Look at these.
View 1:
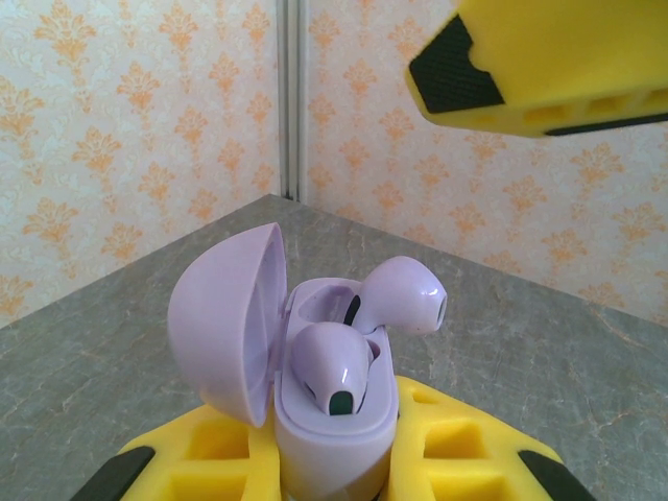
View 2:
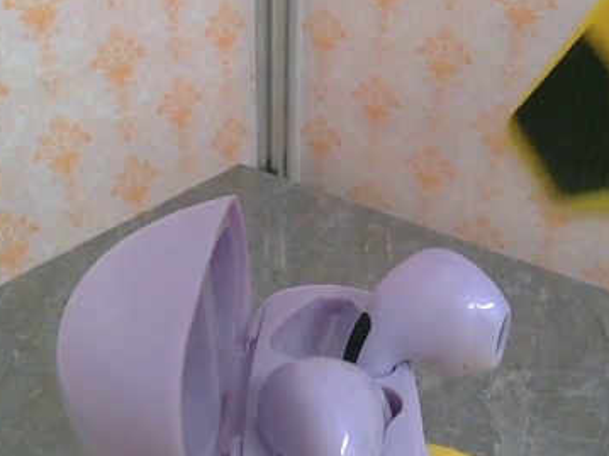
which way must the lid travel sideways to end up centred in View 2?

right

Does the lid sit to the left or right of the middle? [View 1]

left

